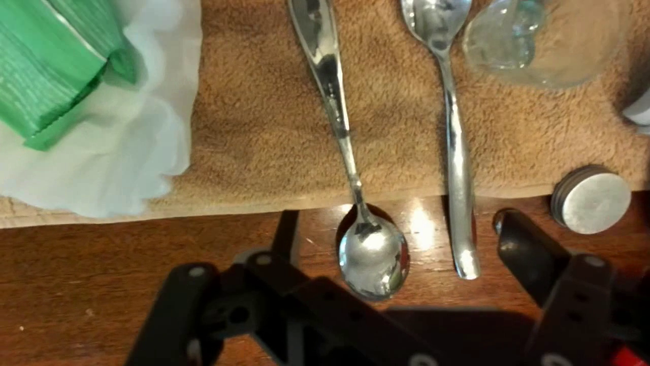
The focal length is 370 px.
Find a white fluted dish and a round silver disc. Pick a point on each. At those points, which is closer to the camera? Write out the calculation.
White fluted dish: at (127, 168), depth ~ 17.8 cm
Round silver disc: at (596, 203), depth ~ 22.9 cm
Comparison: 17.8 < 22.9
Answer: white fluted dish
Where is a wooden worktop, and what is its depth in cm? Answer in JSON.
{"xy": [76, 284], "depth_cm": 23.6}
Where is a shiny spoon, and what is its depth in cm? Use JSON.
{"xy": [337, 115], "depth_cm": 20.9}
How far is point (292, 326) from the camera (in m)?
0.095
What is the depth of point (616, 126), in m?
0.221
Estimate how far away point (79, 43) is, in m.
0.167
